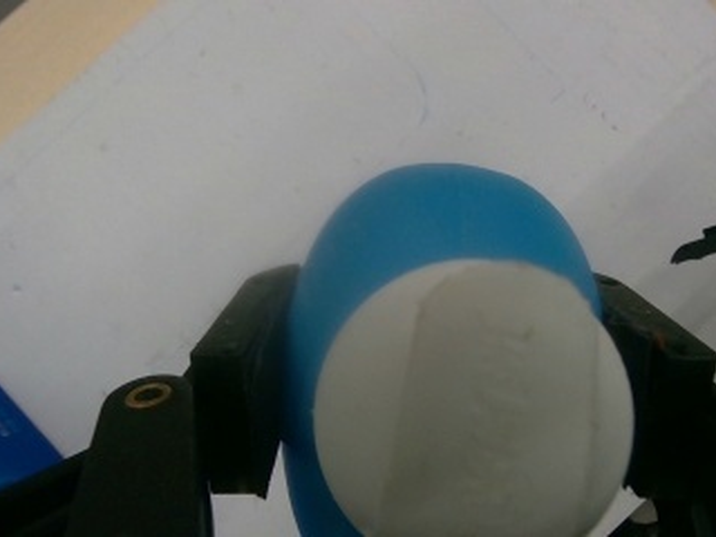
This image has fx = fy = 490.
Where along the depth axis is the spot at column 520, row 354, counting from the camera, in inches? About 2.3 in.
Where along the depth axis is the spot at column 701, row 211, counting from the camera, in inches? About 13.1 in.
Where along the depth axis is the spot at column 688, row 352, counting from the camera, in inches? About 2.7 in.
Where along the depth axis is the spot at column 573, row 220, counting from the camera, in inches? About 13.4 in.
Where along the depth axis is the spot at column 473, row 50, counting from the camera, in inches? About 13.8 in.
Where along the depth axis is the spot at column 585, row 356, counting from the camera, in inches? About 2.3 in.
